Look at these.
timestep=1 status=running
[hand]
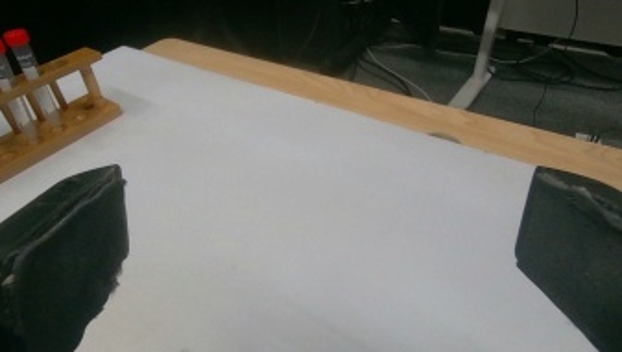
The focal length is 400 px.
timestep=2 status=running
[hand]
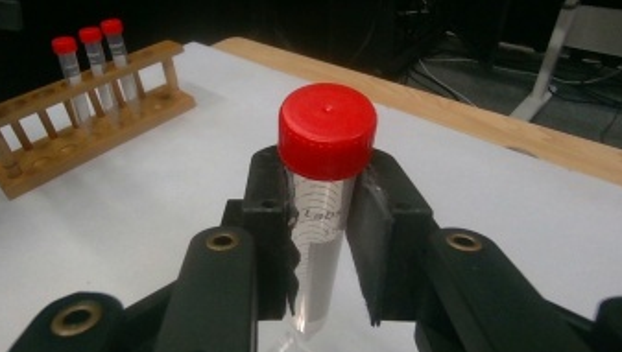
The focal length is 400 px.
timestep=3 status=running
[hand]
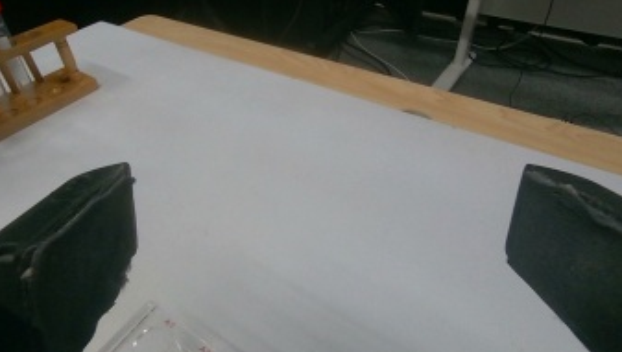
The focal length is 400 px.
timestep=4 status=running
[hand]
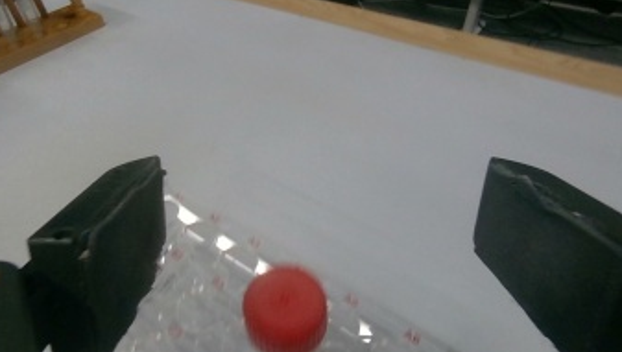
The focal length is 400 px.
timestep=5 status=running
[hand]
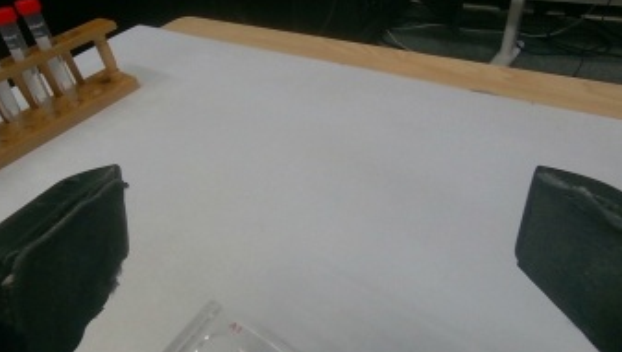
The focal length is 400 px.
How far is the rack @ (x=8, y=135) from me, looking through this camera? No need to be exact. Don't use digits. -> Sixteen inches
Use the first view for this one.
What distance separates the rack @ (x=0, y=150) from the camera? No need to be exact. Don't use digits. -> Seventeen inches
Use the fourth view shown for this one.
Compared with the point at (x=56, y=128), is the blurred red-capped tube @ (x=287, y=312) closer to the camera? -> Yep
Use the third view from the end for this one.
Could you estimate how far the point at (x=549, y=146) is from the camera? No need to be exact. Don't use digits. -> Seventeen inches
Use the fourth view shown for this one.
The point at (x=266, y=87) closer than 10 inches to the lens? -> Nope
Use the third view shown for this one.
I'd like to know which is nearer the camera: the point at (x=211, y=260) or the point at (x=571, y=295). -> The point at (x=571, y=295)
